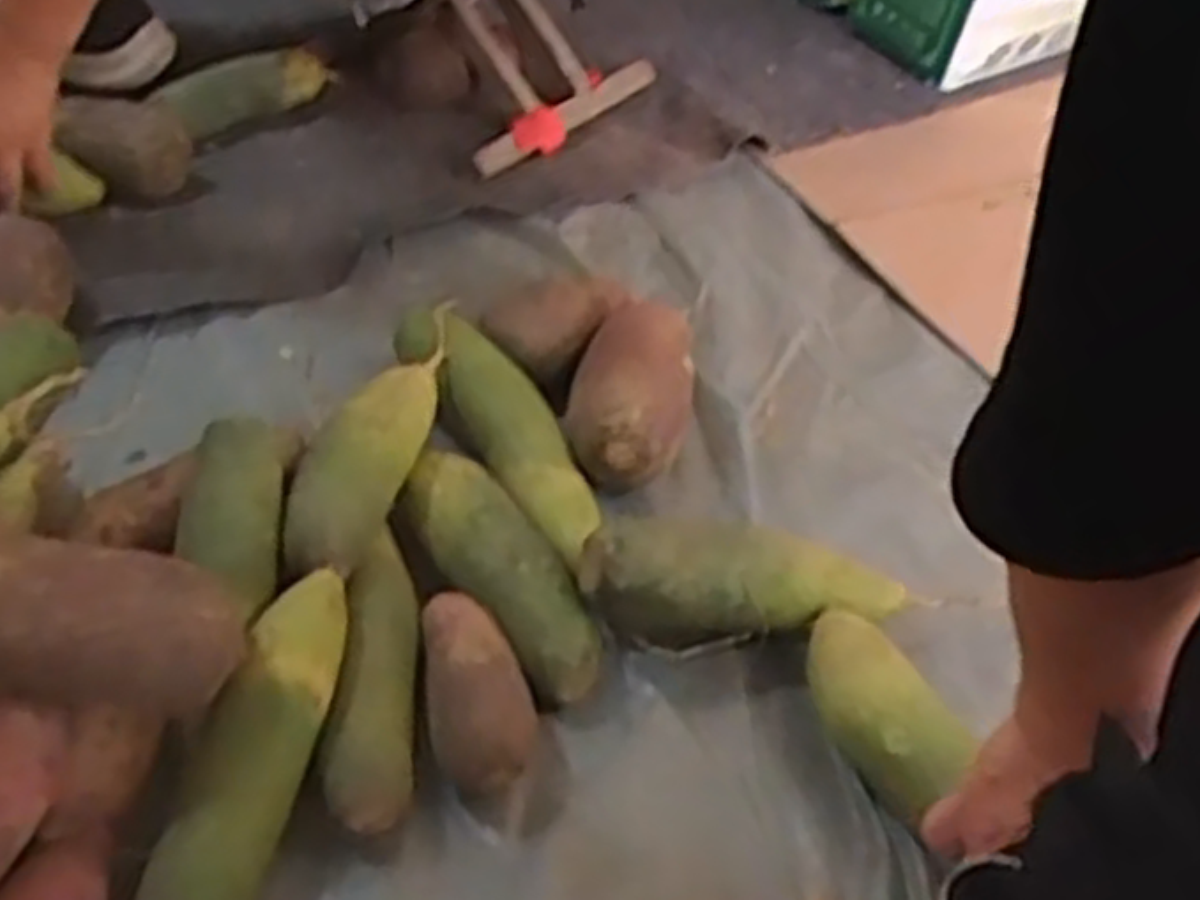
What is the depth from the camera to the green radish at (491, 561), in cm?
74.4
